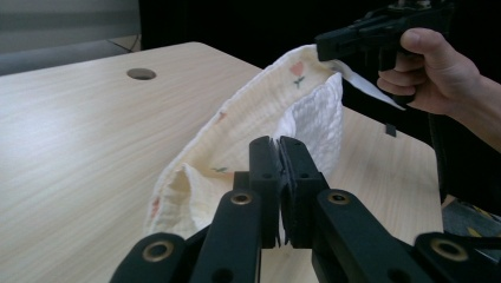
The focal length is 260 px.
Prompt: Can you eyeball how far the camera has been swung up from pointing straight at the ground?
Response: 54 deg

